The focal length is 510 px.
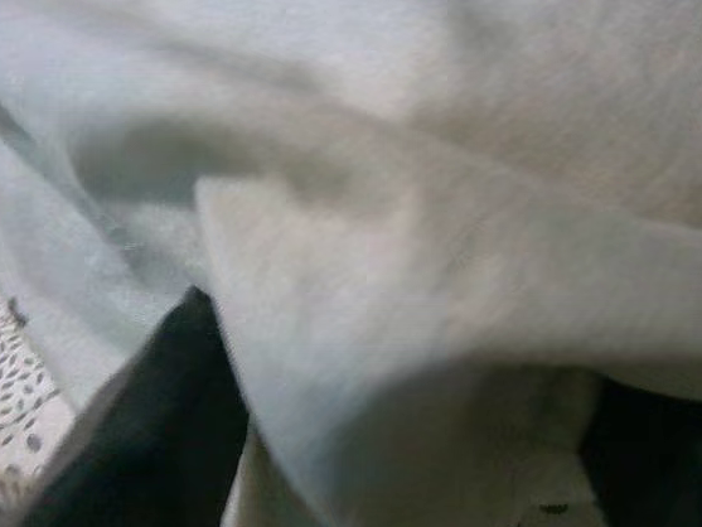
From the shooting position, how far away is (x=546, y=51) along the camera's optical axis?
0.06m

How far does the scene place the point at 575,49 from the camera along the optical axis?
0.06m

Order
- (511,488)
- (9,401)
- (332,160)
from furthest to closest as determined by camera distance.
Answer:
(9,401) > (511,488) > (332,160)

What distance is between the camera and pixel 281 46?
0.228 ft

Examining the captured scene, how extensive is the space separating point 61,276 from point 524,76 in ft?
0.36

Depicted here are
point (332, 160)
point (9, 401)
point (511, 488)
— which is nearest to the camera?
point (332, 160)

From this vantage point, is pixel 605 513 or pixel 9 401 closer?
pixel 605 513

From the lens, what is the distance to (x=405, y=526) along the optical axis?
0.221ft

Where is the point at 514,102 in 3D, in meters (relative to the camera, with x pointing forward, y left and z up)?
(0.061, -0.020, 0.019)

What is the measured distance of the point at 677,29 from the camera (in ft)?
0.20

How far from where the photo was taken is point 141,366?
6.1 cm

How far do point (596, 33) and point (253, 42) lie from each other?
0.148 ft

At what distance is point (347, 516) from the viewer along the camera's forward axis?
2.47 inches

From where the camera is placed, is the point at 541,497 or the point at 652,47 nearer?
the point at 652,47

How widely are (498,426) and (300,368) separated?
30 millimetres

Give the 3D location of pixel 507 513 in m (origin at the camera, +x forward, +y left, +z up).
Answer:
(0.082, -0.025, -0.041)

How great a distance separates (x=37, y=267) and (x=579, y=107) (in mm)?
125

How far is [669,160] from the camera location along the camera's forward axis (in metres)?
0.06

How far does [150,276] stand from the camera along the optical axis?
98 millimetres

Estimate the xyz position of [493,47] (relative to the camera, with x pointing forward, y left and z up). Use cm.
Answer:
(6.4, -1.8, 2.7)

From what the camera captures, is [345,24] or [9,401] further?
[9,401]

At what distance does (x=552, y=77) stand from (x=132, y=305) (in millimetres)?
87

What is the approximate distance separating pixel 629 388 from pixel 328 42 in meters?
0.06
